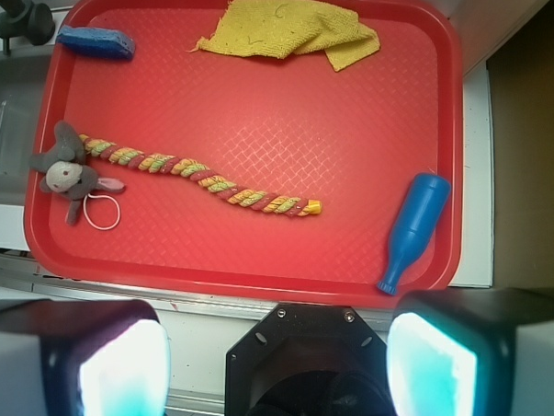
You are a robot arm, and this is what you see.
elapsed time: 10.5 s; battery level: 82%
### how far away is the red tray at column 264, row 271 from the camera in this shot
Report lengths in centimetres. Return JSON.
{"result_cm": 28.3}

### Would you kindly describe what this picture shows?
A red tray holds a twisted multicolored rope, a grey plush mouse, a blue bottle-shaped object, a yellow cloth and a small blue item, with dark gripper parts visible along the bottom edge.

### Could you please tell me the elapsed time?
10.5 s

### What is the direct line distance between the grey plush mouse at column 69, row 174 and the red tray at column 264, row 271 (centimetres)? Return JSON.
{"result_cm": 19.8}

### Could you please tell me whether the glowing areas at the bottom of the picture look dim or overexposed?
They look overexposed.

